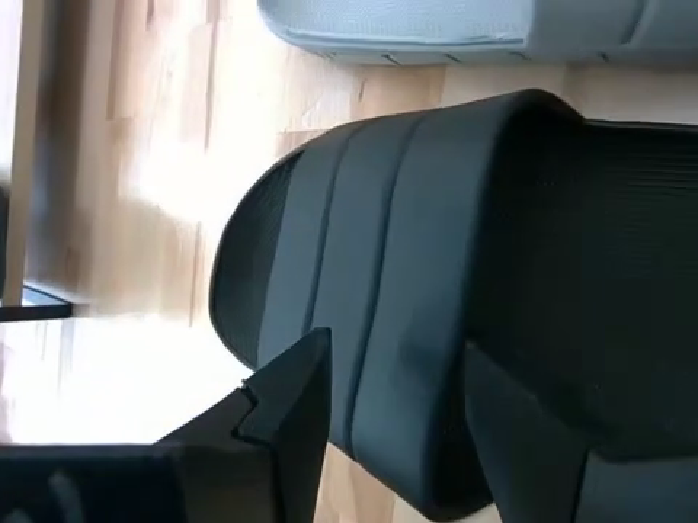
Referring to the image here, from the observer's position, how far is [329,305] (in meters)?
0.132

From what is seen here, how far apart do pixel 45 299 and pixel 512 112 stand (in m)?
0.390

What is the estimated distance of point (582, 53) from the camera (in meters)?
0.126

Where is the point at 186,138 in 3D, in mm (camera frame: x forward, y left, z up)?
(273, 94, 71)

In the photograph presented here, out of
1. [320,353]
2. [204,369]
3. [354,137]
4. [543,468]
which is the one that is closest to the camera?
[543,468]

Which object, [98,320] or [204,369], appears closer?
[204,369]

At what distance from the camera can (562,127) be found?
126 mm

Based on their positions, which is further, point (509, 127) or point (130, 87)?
point (130, 87)

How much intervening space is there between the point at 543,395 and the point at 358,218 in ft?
0.229

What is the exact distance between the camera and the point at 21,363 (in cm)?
41.2

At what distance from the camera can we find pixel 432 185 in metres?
0.111

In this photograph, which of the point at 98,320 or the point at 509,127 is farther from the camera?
the point at 98,320

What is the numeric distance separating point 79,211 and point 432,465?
0.340 metres

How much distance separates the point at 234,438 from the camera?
0.058 metres

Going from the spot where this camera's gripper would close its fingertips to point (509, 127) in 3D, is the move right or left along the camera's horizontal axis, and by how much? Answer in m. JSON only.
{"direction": "right", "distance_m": 0.025}

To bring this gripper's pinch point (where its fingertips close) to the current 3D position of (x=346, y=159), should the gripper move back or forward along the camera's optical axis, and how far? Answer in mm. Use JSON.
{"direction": "forward", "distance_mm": 23}

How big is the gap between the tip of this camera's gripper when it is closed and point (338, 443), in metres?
0.036

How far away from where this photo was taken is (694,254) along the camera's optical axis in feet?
0.397

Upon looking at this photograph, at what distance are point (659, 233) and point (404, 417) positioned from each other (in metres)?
0.083

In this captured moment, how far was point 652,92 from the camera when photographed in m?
0.136

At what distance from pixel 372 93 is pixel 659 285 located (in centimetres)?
12.8

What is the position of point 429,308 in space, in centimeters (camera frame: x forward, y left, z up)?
(10.9, -1.9, -1.1)

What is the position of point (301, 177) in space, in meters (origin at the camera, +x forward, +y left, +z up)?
(0.147, 0.015, 0.026)

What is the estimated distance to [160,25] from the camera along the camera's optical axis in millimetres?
292

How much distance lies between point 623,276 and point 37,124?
17.90 inches

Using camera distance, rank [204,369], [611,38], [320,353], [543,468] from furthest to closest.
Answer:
1. [204,369]
2. [611,38]
3. [320,353]
4. [543,468]

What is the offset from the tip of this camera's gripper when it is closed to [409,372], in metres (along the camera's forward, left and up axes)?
(0.002, -0.003, -0.006)
